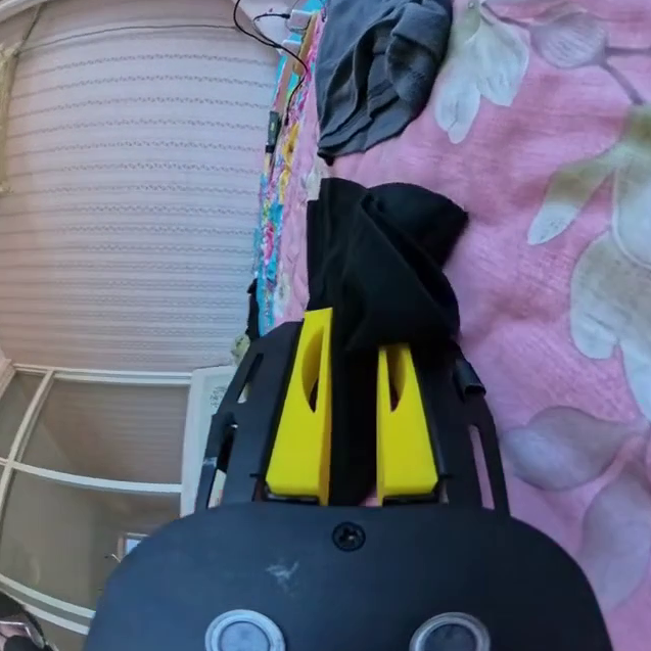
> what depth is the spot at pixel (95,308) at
Roughly 174.7 centimetres
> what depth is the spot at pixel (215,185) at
Roughly 165.0 centimetres
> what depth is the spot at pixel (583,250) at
Roughly 6.9 centimetres
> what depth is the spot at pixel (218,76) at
Roughly 124.8 centimetres
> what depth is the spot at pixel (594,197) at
Roughly 6.2 centimetres
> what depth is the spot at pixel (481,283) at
Roughly 11.2 centimetres
